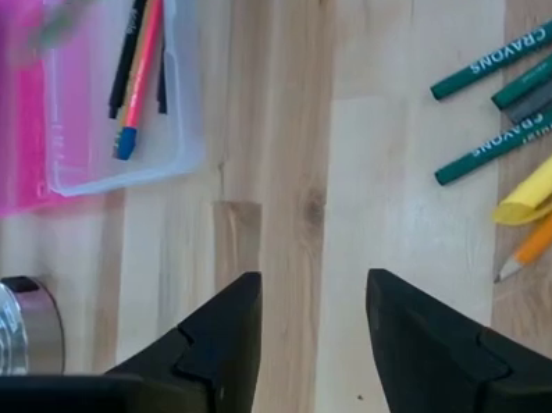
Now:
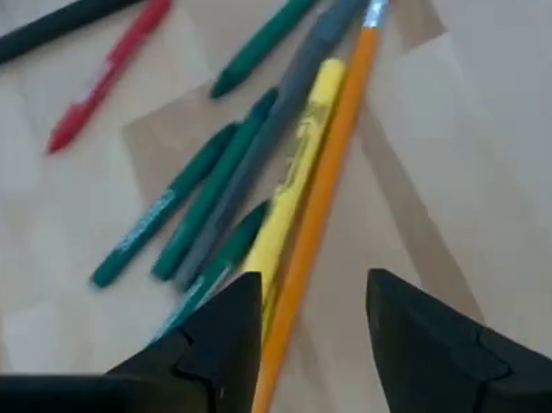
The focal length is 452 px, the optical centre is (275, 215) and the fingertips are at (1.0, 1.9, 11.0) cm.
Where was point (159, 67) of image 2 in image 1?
out of view
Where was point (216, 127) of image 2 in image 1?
out of view
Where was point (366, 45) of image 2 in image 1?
out of view
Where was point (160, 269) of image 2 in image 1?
[498, 98]
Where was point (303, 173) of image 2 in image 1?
out of view
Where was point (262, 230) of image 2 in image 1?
out of view
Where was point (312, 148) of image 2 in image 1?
out of view
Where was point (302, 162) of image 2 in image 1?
out of view
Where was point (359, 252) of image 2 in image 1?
out of view
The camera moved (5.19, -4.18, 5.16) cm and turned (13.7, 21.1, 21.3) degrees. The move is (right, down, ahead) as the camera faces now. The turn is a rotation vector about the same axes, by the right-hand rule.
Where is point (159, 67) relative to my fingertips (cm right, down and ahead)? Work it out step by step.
Match in image 1: out of view, so can't triangulate
Estimated depth: about 19.2 cm
Right of the camera = (x - centre x) * depth / focal length = (159 - 275) * 19.2 / 452 = -4.9 cm
Down from the camera = (y - centre y) * depth / focal length = (67 - 215) * 19.2 / 452 = -6.3 cm
Offset = (right, down, depth) - fingertips = (-4.9, -6.3, 19.2) - (1.0, 1.9, 11.0) = (-5.9, -8.2, 8.2) cm
If I closed now, would that point be between the fingertips? no
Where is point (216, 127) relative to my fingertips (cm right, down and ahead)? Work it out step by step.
Match in image 1: out of view, so can't triangulate
Estimated depth: about 18.3 cm
Right of the camera = (x - centre x) * depth / focal length = (216 - 275) * 18.3 / 452 = -2.4 cm
Down from the camera = (y - centre y) * depth / focal length = (127 - 215) * 18.3 / 452 = -3.6 cm
Offset = (right, down, depth) - fingertips = (-2.4, -3.6, 18.3) - (1.0, 1.9, 11.0) = (-3.4, -5.5, 7.3) cm
If I closed now, would that point be between the fingertips? no
